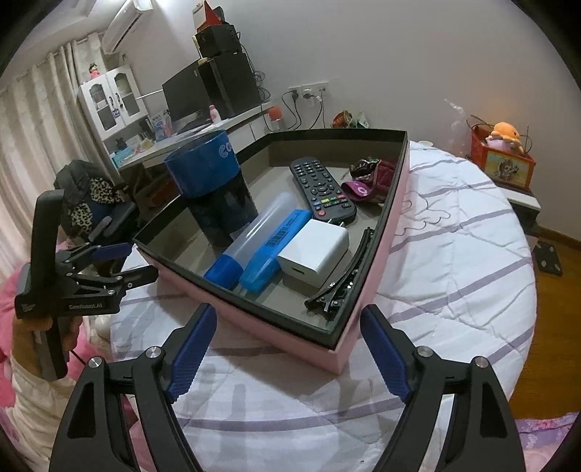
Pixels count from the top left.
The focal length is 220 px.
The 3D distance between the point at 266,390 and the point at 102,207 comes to 2138 millimeters.
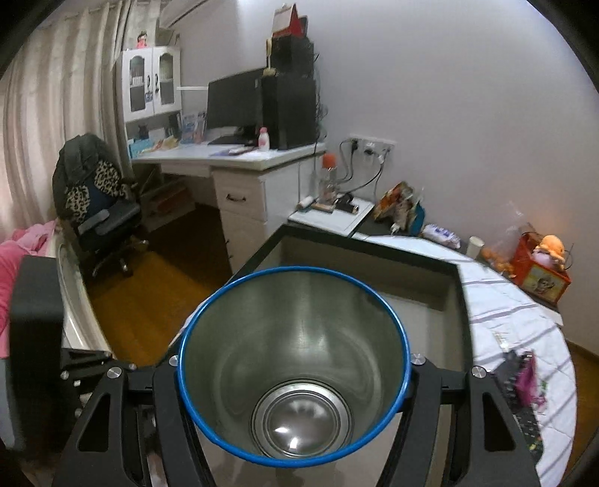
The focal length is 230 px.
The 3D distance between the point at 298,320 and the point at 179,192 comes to 2308 millimeters.
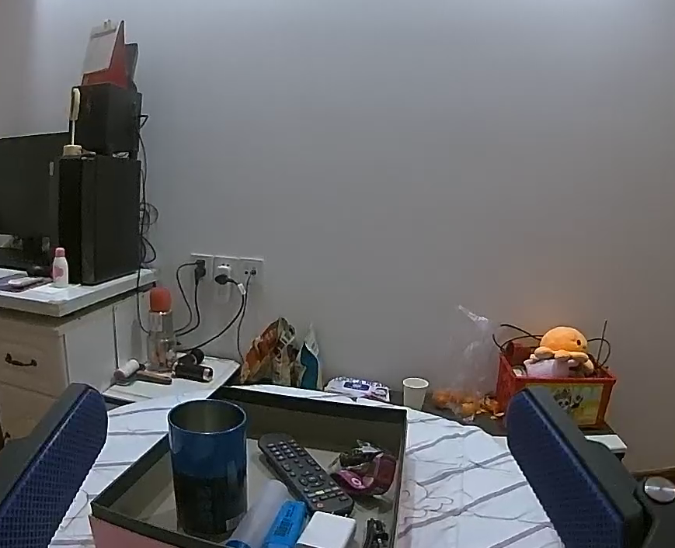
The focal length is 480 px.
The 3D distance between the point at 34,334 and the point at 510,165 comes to 1413 millimeters.
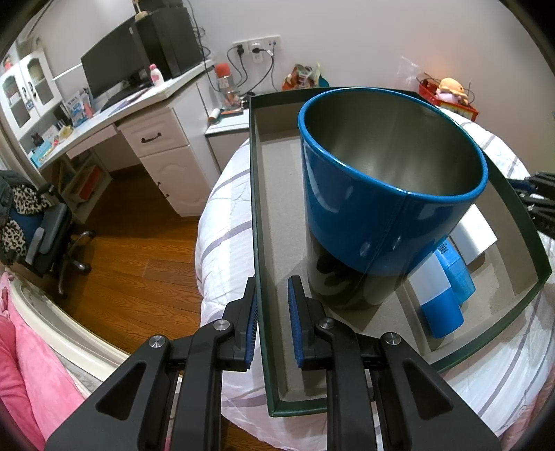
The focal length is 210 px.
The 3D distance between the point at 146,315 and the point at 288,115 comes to 1061 millimeters.
